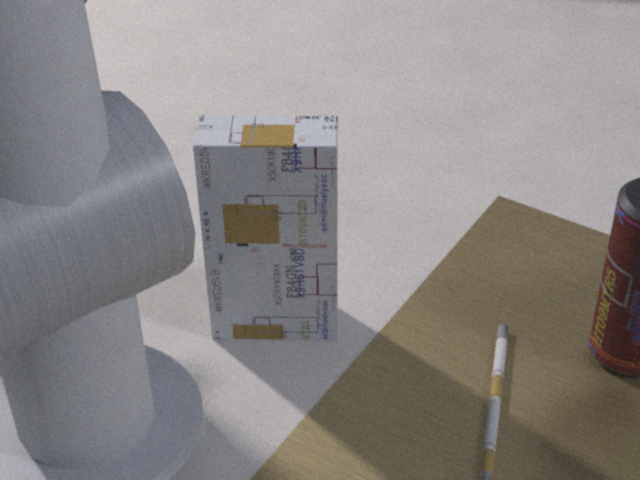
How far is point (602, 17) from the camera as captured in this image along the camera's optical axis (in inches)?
44.81

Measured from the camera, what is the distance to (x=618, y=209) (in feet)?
2.24

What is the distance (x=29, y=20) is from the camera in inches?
18.90

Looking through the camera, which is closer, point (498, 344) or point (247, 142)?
point (247, 142)

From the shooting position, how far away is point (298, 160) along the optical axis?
680 mm

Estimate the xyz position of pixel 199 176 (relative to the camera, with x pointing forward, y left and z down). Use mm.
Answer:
(690, 75, -40)

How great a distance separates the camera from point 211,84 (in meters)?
1.04

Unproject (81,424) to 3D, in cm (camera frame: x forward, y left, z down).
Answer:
(62.3, 13.4, 10.4)

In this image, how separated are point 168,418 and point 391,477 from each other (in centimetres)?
14.2

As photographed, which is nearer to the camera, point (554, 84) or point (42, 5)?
point (42, 5)

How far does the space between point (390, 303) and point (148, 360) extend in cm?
18.8

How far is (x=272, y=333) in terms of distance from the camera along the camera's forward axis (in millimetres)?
774

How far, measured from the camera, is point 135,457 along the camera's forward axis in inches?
25.73

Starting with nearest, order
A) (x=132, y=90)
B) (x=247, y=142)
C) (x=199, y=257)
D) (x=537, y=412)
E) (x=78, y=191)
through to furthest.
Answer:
(x=78, y=191), (x=247, y=142), (x=537, y=412), (x=199, y=257), (x=132, y=90)

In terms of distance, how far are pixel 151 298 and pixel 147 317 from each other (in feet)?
0.07

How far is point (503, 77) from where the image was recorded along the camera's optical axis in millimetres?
1049

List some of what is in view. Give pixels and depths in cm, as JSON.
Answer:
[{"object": "box", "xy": [269, 225], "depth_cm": 71.3}]

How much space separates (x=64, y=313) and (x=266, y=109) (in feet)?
1.60
